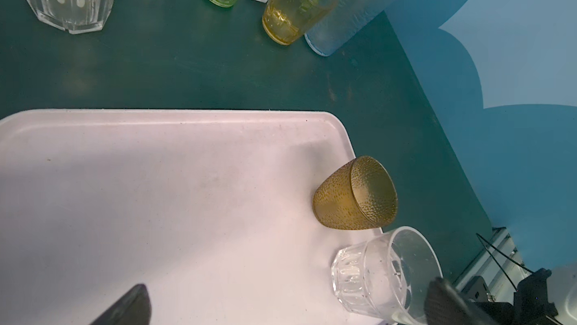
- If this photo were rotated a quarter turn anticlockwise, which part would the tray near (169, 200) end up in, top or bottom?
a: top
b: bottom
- b
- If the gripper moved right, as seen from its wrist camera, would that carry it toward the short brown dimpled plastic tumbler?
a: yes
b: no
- a
